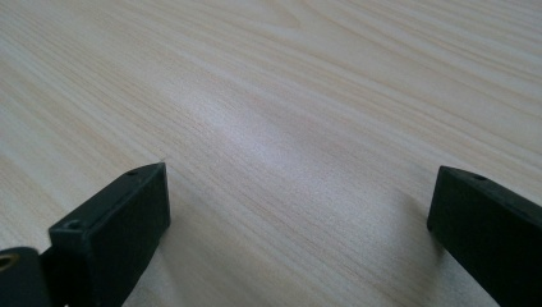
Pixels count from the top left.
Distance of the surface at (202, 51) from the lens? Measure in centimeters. 13.8 centimeters
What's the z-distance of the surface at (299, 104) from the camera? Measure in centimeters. 12.3 centimeters
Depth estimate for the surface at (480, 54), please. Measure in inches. 5.3 inches
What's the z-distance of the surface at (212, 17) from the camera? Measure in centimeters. 15.0 centimeters
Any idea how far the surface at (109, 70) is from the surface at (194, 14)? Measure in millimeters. 54 millimeters
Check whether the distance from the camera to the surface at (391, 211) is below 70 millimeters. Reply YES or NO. NO
